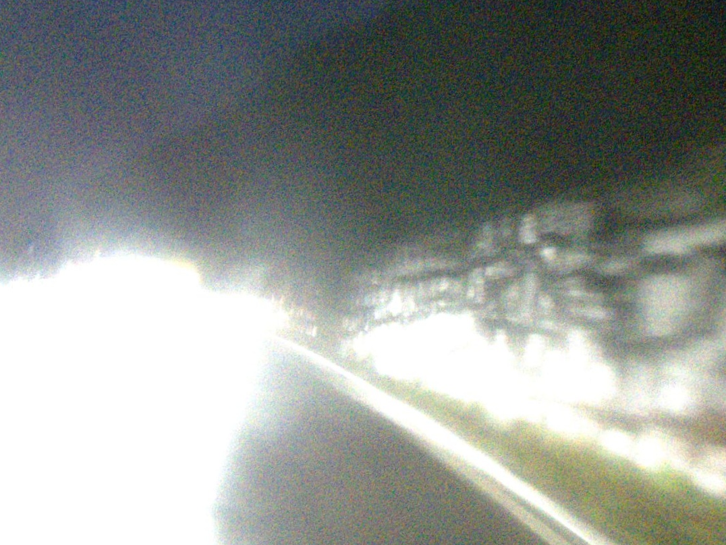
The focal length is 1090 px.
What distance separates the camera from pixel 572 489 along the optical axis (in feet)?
27.6

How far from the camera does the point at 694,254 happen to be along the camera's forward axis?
8739 mm

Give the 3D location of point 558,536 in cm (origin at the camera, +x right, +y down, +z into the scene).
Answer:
(127, 164, 717)

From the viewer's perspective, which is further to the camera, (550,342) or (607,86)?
(607,86)

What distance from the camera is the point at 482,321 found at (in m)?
15.9

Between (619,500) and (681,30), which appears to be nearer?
(619,500)

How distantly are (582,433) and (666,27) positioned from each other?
8.62 m

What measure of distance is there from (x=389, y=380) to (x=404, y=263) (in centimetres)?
497

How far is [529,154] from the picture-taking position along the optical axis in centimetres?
2658

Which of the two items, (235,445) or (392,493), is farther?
(235,445)

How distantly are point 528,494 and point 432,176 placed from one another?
30556 millimetres

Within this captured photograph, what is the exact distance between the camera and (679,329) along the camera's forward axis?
28.7ft

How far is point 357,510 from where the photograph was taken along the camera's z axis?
7.95 meters

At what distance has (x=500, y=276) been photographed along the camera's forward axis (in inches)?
603

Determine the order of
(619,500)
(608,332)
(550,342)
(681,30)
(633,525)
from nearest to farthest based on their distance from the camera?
(633,525) < (619,500) < (608,332) < (550,342) < (681,30)

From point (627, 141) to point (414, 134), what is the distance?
2303 centimetres

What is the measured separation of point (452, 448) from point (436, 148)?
3120 centimetres

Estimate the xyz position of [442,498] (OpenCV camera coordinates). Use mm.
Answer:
(613, 1656, 8415)

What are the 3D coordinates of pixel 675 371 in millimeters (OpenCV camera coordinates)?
(2452, 740, 8737)

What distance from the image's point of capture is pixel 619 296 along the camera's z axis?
995 centimetres

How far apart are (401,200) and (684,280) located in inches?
1363

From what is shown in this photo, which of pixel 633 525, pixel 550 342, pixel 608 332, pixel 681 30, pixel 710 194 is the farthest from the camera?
pixel 681 30

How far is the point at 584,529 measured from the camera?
7.21 m
